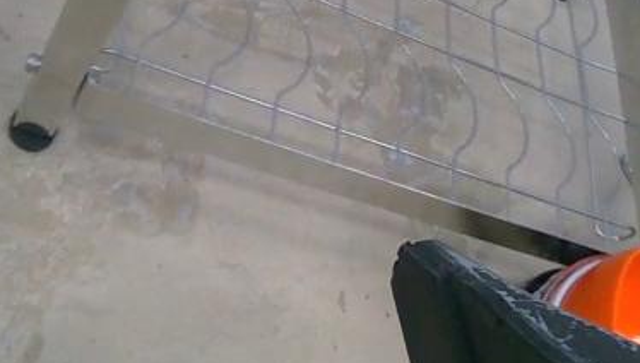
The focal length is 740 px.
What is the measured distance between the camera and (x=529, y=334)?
103 millimetres

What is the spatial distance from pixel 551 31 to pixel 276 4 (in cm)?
25.4

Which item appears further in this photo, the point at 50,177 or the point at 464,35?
the point at 464,35

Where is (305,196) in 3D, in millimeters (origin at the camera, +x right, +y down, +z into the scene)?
(-10, 8, 435)

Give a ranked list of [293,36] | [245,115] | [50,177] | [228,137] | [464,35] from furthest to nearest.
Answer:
[464,35], [293,36], [245,115], [228,137], [50,177]

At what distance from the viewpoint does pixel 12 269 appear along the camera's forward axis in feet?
1.102

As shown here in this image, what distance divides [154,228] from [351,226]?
124 mm

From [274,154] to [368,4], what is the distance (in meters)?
0.165

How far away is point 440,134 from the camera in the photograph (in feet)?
1.670

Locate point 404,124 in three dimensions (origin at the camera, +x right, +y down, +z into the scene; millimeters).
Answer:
(54, -38, 494)

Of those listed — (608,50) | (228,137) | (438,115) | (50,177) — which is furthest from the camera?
(608,50)

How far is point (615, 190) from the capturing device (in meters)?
0.586

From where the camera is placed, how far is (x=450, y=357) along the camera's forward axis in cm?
12.9

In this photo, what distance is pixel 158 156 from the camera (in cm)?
39.3

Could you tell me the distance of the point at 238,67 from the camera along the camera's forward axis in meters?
0.438

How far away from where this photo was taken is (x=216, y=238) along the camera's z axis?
0.397 meters

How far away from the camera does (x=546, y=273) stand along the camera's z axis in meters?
0.518

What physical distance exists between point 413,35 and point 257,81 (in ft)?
0.454

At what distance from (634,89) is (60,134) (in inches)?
16.15

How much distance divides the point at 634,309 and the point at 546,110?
0.209 meters

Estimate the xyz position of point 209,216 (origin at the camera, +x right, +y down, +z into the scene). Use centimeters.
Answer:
(-6.1, 1.9, 39.9)

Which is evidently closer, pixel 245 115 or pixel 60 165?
pixel 60 165
